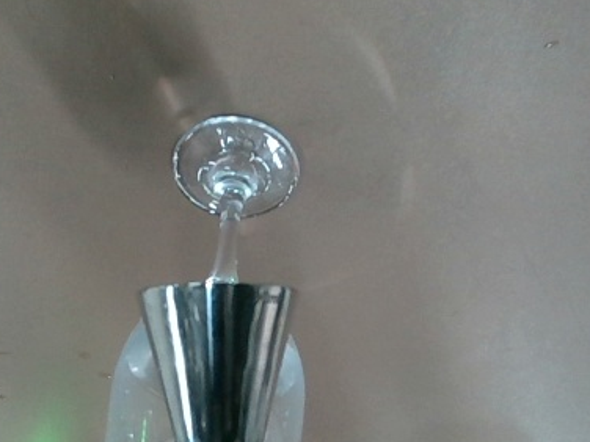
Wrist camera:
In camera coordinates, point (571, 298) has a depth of 0.413 meters.
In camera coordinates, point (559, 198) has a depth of 0.353 meters.
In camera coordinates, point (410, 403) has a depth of 0.515 meters.
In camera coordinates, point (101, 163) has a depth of 0.338 meters.
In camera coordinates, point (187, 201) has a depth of 0.358 meters.
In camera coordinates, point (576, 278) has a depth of 0.399 meters.
